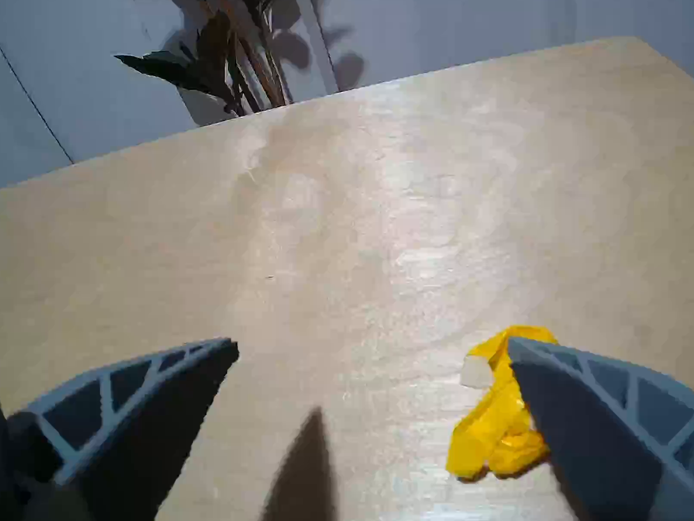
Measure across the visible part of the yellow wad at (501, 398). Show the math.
True span ≈ 4.7 cm
Edges: (496, 476), (506, 327)
Span in pixels = sqrt((506 - 496)^2 + (476 - 327)^2) = 149 px
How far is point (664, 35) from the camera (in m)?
1.186
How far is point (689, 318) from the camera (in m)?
0.143
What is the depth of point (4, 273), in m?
0.303
